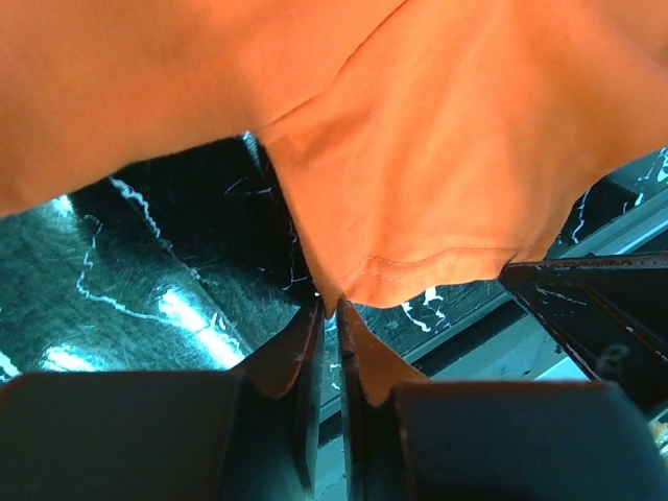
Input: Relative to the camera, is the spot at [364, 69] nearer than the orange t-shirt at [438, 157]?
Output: Yep.
